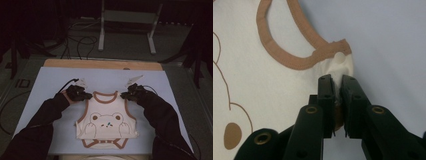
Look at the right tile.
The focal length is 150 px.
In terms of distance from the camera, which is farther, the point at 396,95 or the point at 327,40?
the point at 327,40

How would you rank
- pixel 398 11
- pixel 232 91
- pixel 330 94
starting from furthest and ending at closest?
pixel 398 11, pixel 232 91, pixel 330 94

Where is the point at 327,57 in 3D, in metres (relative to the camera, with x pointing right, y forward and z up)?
(0.007, 0.122, 0.019)

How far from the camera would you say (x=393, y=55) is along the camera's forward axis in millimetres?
188

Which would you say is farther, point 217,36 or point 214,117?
point 217,36

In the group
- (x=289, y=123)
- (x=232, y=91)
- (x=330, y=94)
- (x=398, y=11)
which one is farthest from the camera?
(x=398, y=11)

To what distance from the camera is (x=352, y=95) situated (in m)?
0.08

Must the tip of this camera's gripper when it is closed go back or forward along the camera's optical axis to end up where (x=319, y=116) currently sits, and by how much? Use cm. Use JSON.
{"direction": "back", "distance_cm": 4.5}

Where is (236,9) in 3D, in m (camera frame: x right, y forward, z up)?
(-0.113, 0.197, 0.096)

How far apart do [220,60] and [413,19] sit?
272 mm

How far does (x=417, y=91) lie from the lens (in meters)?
0.17

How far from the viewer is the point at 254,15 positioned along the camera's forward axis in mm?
187

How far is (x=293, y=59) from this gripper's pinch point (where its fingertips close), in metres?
0.07

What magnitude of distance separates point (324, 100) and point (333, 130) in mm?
18

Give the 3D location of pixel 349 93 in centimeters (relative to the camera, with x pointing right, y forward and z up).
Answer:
(1.6, 8.0, -0.7)

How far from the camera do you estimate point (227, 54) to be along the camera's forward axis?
7.12 inches

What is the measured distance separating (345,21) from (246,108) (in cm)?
17.3

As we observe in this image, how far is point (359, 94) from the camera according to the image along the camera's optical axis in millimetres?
78

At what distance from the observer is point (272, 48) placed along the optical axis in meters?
0.17

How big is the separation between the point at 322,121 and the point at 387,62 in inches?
6.03

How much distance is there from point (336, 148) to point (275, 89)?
3.56 inches

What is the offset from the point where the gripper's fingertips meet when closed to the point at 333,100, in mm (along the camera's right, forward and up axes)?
(-3, -33, -5)

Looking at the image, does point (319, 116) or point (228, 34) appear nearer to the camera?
point (319, 116)

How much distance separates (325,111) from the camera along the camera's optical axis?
0.251 ft

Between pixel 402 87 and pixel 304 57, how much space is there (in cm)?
12.3

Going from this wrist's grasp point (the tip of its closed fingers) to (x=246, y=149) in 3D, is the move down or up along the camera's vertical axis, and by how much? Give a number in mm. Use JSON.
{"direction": "down", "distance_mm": 18}

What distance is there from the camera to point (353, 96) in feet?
0.25
